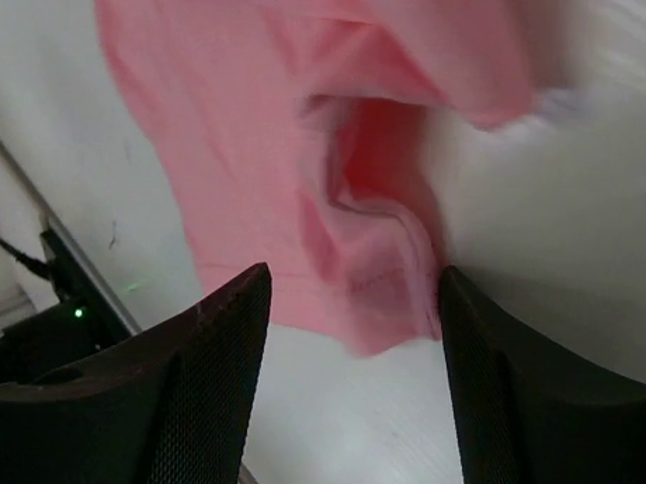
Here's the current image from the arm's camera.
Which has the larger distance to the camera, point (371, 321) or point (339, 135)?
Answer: point (371, 321)
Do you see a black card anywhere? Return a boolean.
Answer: false
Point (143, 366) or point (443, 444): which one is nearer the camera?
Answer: point (143, 366)
